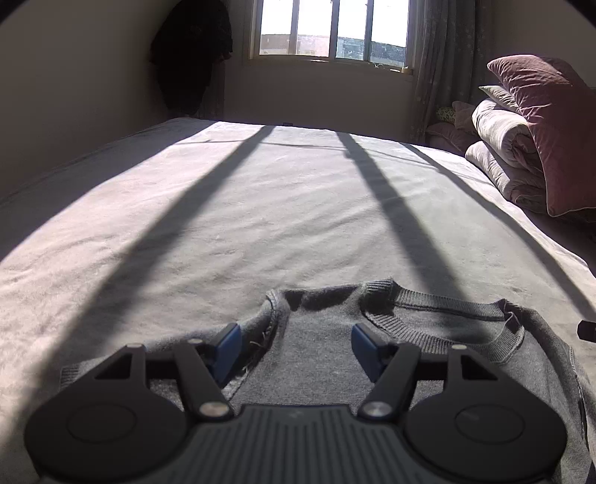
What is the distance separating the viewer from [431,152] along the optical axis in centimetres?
102.8

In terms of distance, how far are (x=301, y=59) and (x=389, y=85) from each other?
741 millimetres

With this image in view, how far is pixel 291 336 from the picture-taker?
0.701 feet

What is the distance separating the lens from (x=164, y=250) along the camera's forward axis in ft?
0.974

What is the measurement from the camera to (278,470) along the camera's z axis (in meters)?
0.042

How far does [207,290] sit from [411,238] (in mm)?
276

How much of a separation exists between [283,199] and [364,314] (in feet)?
0.868

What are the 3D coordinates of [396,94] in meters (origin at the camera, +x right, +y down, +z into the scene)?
(0.802, -1.345, 1.832)

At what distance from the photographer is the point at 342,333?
0.215 m

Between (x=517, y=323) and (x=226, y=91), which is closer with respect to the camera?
(x=517, y=323)

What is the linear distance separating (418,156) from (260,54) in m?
1.843

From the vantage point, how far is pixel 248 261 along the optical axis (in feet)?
0.959

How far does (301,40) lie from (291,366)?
250.6cm

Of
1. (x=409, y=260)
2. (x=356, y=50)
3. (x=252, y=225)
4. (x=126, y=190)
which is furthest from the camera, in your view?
(x=356, y=50)

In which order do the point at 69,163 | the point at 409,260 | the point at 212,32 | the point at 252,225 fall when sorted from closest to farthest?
the point at 409,260 → the point at 252,225 → the point at 69,163 → the point at 212,32

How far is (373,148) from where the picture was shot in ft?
2.936

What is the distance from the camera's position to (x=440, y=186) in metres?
0.610

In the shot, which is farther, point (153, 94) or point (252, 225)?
point (153, 94)

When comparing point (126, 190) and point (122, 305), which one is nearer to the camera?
point (122, 305)

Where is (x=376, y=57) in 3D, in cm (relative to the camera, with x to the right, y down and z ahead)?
(67.5, -170.9, 178.8)

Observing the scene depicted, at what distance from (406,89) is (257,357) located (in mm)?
2346

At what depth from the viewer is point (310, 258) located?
305mm

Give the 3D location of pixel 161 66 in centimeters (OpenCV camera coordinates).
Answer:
(-98.5, -143.0, 148.3)
